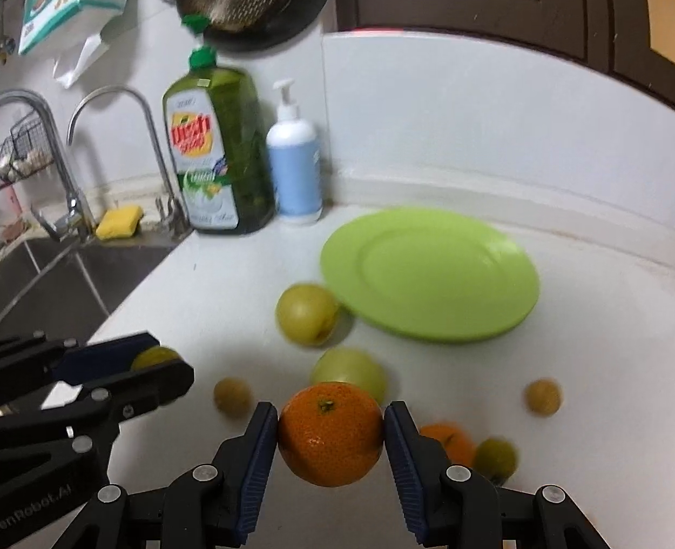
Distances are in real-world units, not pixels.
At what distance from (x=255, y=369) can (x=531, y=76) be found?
453mm

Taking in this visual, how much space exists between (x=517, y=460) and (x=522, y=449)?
0.029 metres

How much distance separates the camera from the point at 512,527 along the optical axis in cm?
5.4

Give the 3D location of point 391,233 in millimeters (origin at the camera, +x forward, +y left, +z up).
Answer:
(383, -62, 49)

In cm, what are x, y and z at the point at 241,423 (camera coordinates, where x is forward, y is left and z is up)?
(20.5, 6.6, -10.0)

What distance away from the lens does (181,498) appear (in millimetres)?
57

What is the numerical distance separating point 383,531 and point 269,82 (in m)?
0.503

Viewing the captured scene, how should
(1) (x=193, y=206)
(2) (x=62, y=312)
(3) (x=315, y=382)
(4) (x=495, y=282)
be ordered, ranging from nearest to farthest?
1. (3) (x=315, y=382)
2. (4) (x=495, y=282)
3. (1) (x=193, y=206)
4. (2) (x=62, y=312)

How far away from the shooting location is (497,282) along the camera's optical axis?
11.85 inches

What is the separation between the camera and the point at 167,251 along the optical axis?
1.485 ft

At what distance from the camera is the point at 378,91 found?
0.384 metres

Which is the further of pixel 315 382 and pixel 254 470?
pixel 315 382

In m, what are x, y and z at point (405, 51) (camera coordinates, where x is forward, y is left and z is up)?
(0.343, -0.084, 0.282)

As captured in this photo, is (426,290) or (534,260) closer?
(426,290)

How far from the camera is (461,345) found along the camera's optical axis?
25.2 cm

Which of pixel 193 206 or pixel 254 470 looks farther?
pixel 193 206

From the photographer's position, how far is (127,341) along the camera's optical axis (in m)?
0.136

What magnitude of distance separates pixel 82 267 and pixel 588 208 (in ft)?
2.969

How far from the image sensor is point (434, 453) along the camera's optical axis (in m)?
0.080

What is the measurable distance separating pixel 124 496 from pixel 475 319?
26.4cm

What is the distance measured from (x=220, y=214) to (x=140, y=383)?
0.320m

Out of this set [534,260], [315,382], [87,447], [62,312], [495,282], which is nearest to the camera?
[87,447]

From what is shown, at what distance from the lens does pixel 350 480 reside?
0.332 ft
